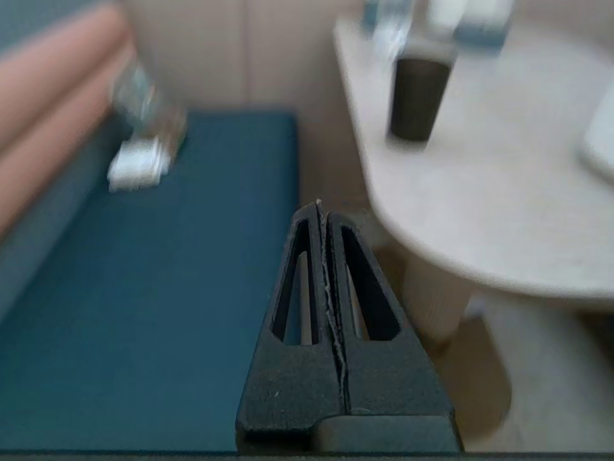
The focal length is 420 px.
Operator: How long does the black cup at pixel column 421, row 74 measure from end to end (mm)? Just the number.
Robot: 104
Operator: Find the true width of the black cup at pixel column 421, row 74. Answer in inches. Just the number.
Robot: 2.4
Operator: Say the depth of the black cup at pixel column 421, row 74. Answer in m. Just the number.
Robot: 0.518
